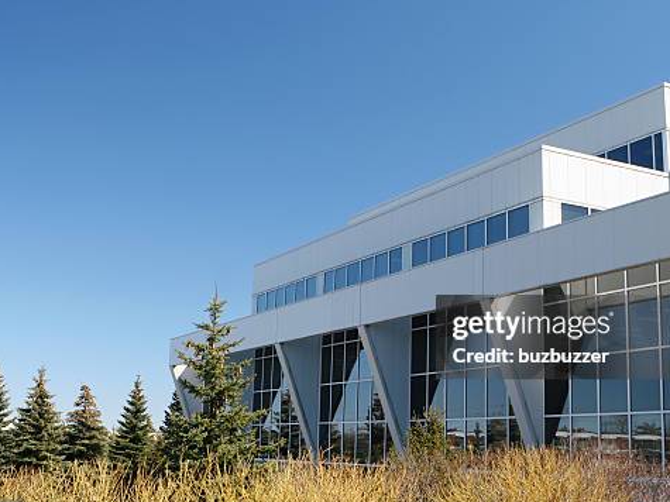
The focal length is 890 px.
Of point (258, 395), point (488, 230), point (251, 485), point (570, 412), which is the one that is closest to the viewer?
point (251, 485)

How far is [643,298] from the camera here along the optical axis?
22.1 metres

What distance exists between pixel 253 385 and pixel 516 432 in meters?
21.0

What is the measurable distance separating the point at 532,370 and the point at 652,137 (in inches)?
394

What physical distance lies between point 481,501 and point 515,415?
41.1ft

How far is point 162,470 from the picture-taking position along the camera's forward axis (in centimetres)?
2944

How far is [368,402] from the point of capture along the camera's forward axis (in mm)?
34889

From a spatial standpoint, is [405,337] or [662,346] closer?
[662,346]

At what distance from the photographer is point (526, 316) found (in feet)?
82.6

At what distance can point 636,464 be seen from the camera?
59.7ft

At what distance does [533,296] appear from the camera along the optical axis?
25019 mm

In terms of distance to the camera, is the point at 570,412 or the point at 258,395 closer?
the point at 570,412

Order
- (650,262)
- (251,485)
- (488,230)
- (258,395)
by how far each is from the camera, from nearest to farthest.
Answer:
(251,485) < (650,262) < (488,230) < (258,395)

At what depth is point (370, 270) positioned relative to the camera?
36.6 m

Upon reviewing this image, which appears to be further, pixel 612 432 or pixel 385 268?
pixel 385 268

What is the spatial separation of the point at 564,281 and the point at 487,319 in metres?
3.71

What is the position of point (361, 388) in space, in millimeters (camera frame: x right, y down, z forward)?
(1069, 5474, 35547)

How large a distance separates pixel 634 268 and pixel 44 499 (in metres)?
15.6

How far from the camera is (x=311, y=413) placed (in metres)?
39.2

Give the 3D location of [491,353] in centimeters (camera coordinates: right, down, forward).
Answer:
(494, 323, 2804)

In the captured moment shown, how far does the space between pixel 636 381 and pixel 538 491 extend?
10161mm

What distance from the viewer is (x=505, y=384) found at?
2589cm

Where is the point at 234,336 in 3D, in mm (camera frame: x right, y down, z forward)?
(-4922, 4198, 44068)
